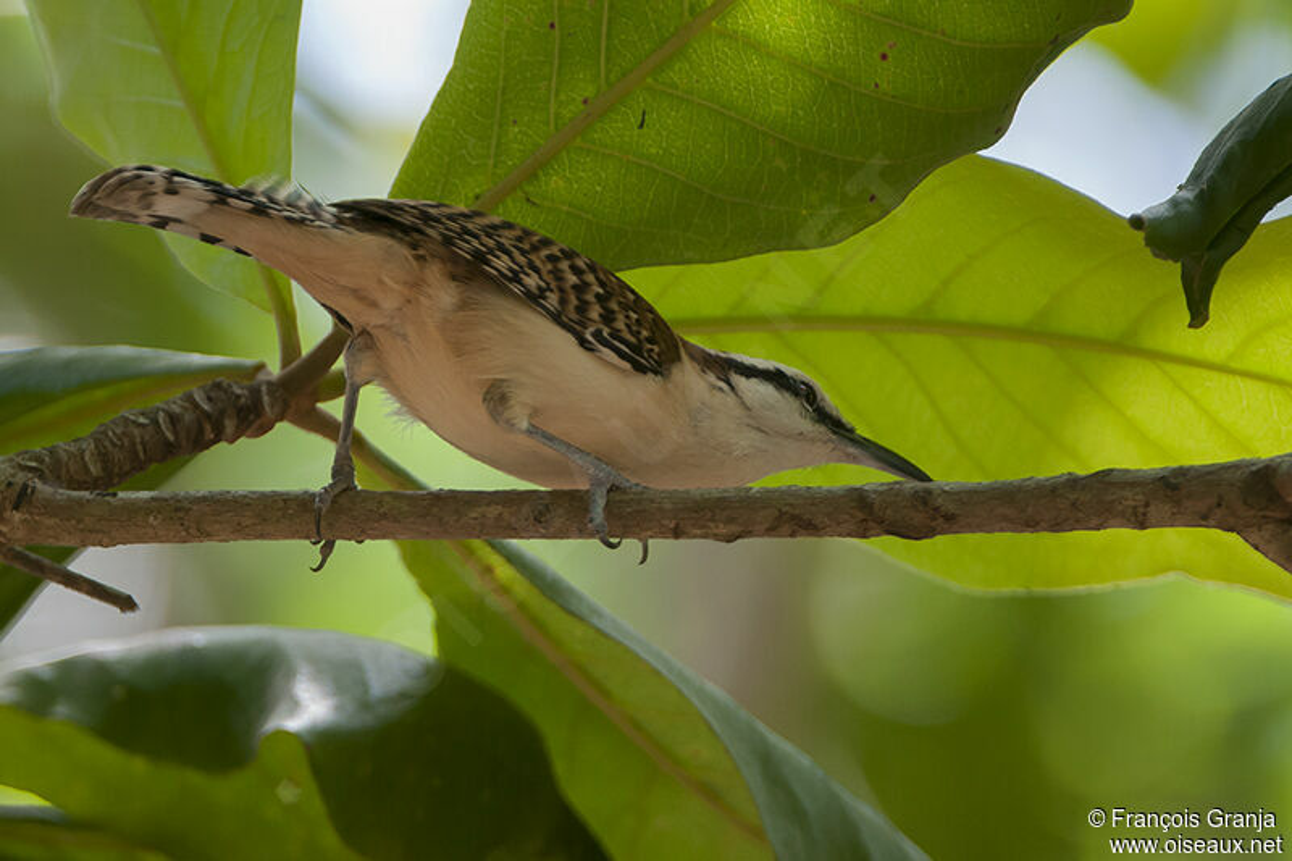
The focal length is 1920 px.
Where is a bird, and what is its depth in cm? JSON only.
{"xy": [504, 340], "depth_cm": 36.4}
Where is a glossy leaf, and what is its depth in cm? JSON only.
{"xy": [633, 722], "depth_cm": 36.9}
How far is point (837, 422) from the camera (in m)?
0.391
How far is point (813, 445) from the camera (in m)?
0.397
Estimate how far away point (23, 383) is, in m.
0.352
